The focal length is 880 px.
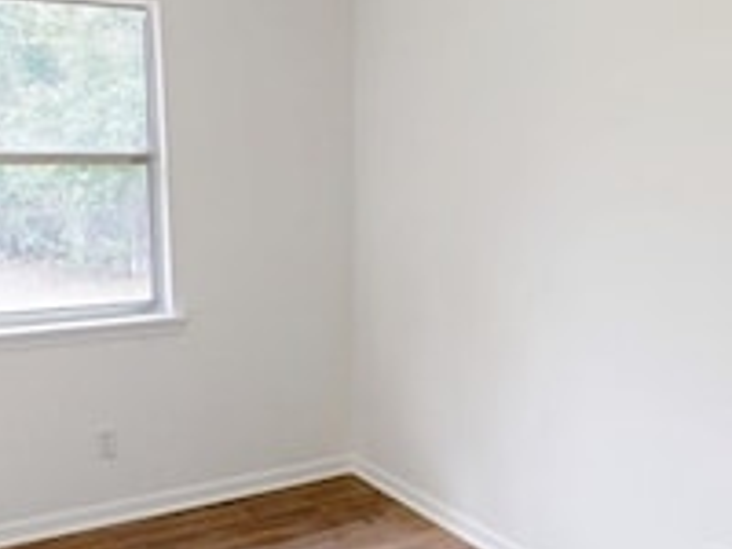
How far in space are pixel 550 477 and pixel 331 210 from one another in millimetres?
1567

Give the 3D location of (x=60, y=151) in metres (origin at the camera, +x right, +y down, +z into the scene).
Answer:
(-1.19, -0.46, 3.39)

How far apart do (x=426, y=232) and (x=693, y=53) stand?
1362 mm

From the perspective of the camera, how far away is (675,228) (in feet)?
8.69

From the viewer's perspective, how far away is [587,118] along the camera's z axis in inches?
115

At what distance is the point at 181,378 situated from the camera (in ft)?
12.1

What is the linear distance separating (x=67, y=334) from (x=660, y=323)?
2.18 m

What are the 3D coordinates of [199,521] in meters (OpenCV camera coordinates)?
(-0.71, 1.05, 3.62)

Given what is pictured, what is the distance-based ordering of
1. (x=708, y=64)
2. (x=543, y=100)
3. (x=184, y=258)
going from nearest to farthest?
(x=708, y=64)
(x=543, y=100)
(x=184, y=258)

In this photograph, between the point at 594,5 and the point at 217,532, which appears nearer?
the point at 594,5

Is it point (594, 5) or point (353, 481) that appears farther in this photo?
point (353, 481)

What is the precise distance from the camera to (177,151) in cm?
358

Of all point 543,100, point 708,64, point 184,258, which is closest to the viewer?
point 708,64

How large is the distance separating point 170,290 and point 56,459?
32.3 inches

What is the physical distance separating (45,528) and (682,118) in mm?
2760

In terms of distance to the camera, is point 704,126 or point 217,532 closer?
point 704,126

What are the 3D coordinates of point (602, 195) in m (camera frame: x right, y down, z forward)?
(0.74, -0.24, 2.88)

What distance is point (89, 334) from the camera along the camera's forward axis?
3458 millimetres

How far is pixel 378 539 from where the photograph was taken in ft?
11.4

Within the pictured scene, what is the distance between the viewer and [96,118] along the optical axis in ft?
11.4

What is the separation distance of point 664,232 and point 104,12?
7.35ft

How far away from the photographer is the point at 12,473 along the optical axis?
3.35 meters

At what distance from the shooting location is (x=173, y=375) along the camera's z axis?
3681 millimetres
